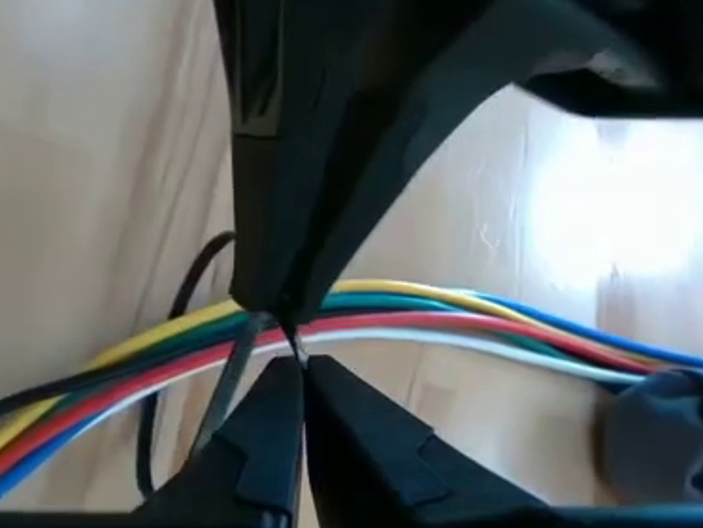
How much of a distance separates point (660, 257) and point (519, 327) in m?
0.123

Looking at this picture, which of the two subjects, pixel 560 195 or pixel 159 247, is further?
pixel 560 195

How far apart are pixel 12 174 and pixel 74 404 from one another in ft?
0.255

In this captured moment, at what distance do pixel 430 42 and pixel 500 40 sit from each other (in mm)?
13

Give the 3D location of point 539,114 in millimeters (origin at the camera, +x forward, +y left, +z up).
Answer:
(324, -92, 75)

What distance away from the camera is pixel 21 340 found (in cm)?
17.5

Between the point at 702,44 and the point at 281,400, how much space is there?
0.351 ft

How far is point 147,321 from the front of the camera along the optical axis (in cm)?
19.8

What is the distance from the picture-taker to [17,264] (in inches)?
7.04

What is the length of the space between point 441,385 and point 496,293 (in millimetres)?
52

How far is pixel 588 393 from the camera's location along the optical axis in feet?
0.958

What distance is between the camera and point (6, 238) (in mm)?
179

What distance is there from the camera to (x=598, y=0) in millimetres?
116

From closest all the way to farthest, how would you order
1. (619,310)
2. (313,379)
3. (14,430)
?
(313,379) → (14,430) → (619,310)

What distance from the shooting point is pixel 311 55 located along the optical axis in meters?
0.100

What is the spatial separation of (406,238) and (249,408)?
0.187 metres

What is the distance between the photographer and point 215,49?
23.7cm

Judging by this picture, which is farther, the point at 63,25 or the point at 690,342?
the point at 690,342

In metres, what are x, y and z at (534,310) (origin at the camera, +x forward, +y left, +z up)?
(0.281, -0.079, -0.021)

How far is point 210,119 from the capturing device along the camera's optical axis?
0.750 ft

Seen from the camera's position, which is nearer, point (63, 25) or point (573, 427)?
point (63, 25)

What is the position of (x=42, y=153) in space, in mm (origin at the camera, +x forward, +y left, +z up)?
(191, 103, 37)

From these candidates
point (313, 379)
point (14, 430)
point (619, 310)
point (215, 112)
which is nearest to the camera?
point (313, 379)
